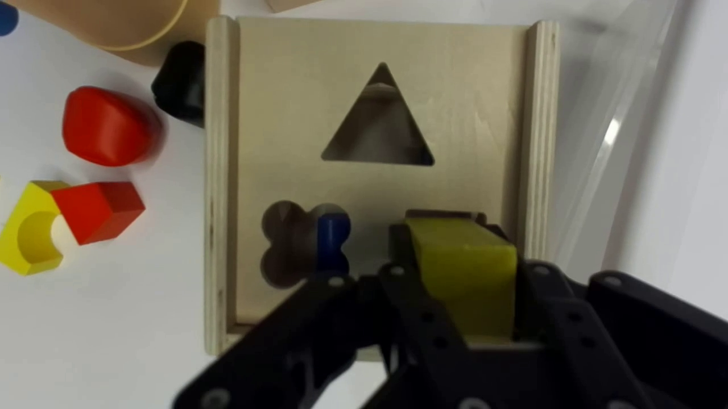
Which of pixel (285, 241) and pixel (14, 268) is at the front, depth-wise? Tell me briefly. Pixel (285, 241), by the look of it.
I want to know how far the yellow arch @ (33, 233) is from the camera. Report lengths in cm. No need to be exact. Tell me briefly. 30 centimetres or so.
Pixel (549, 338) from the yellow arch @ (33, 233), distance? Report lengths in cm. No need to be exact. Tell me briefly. ~35 centimetres
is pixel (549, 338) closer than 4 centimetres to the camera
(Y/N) N
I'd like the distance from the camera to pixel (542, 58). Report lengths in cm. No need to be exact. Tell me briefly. 17 centimetres.
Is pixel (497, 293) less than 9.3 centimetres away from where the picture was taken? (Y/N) N
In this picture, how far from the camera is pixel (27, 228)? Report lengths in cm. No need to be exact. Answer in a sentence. Pixel (27, 228) sits about 29 centimetres away.
